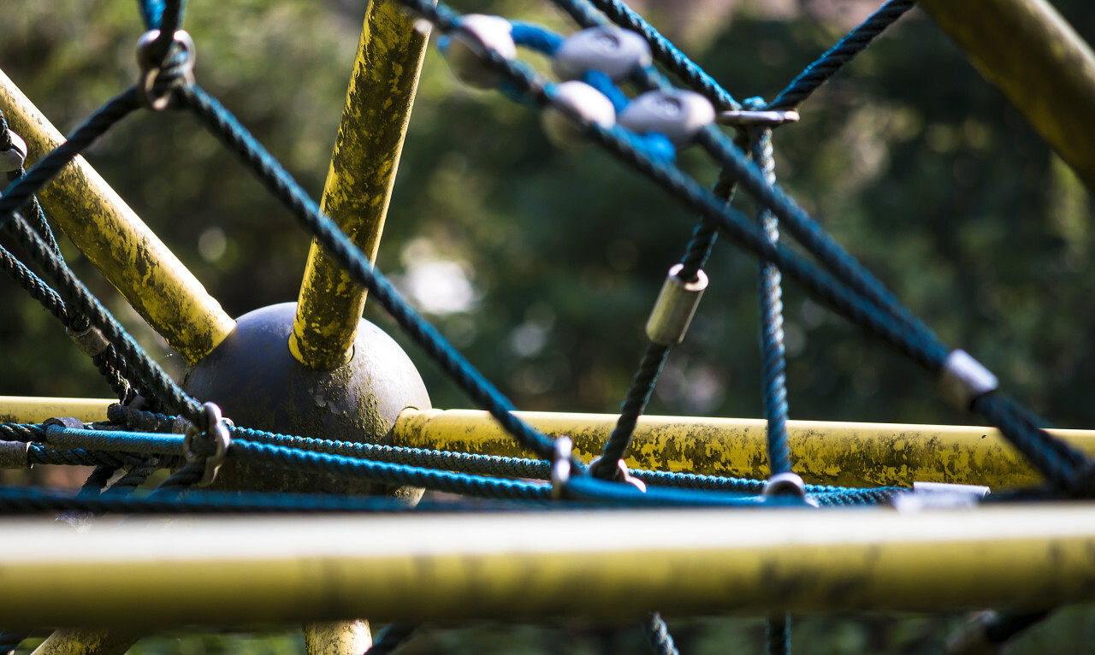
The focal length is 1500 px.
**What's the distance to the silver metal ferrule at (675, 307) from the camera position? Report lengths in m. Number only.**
1.021

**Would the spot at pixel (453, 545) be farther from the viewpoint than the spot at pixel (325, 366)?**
no

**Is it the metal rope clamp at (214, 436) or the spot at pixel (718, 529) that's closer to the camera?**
spot at pixel (718, 529)

